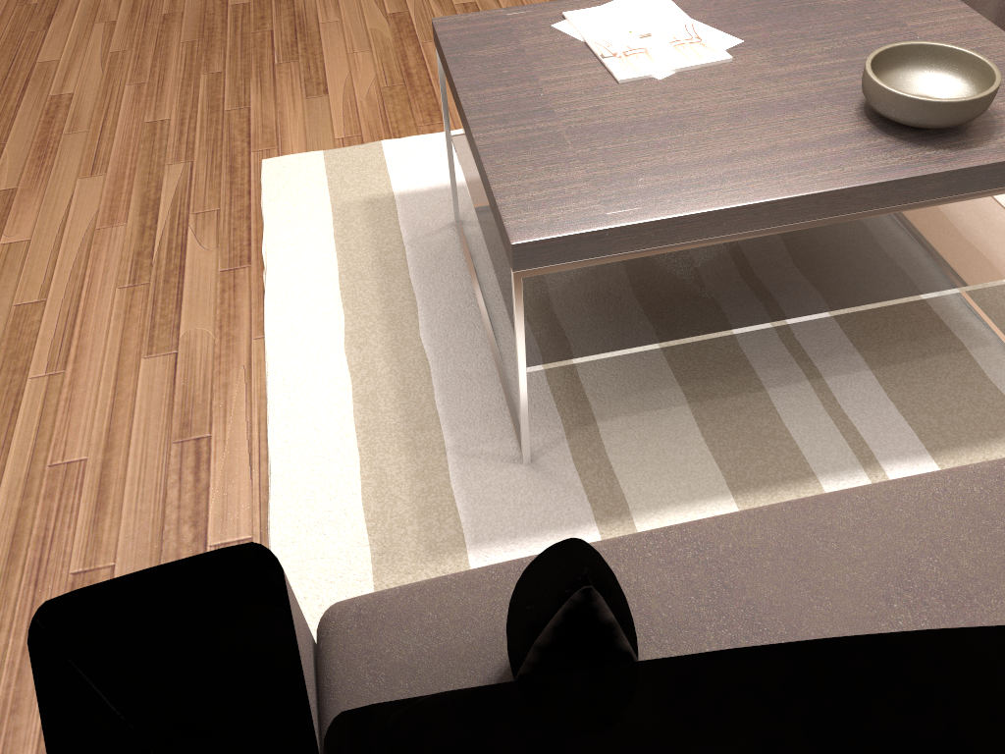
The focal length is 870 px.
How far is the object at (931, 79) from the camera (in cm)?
153.0
